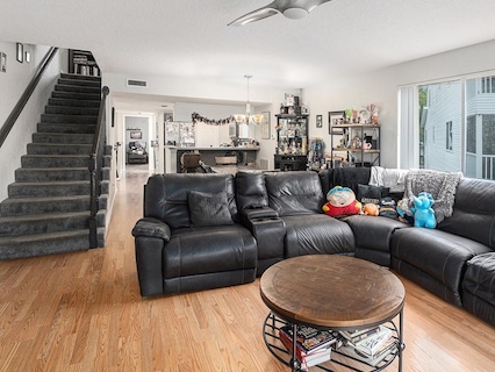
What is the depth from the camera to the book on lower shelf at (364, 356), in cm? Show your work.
Opposite edges: (336, 350), (396, 344)
Actual span parallel to the image plane ~ 34.0 cm
Span in the image = sqrt((396 - 336)**2 + (350 - 344)**2) = 60 px
Focal length ~ 340 px
Distance from the camera = focal length * actual span / span in the image = 340 * 34.0 / 60 = 192.7 cm
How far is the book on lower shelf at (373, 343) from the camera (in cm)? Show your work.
Opposite edges: (357, 351), (391, 329)
Actual span parallel to the image plane ~ 22.1 cm
Span in the image = sqrt((391 - 357)**2 + (351 - 329)**2) = 40 px
Distance from the camera = focal length * actual span / span in the image = 340 * 22.1 / 40 = 187.9 cm
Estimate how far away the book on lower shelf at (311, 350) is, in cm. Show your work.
Opposite edges: (279, 339), (336, 339)
Actual span parallel to the image plane ~ 31.8 cm
Span in the image = 336 - 279 = 57 px
Distance from the camera = focal length * actual span / span in the image = 340 * 31.8 / 57 = 189.7 cm
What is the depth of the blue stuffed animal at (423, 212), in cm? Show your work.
Opposite edges: (423, 192), (423, 228)
Actual span parallel to the image plane ~ 36.5 cm
Span in the image = 228 - 192 = 36 px
Distance from the camera = focal length * actual span / span in the image = 340 * 36.5 / 36 = 344.7 cm
